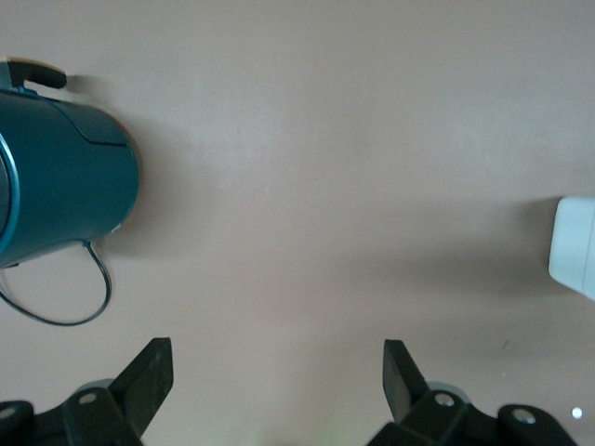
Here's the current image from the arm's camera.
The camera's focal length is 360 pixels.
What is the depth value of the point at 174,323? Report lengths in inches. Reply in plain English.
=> In this image, the depth of the point at 174,323 is roughly 25.9 inches.
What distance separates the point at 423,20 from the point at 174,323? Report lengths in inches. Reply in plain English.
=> distance from the point at 423,20 to the point at 174,323 is roughly 25.9 inches
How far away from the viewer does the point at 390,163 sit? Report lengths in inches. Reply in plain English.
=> From where the picture was taken, the point at 390,163 is about 23.2 inches away.
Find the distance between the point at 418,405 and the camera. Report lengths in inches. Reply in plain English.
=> In camera coordinates, the point at 418,405 has a depth of 4.2 inches.
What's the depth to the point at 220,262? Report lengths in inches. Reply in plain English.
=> Looking through the camera, the point at 220,262 is about 24.9 inches away.
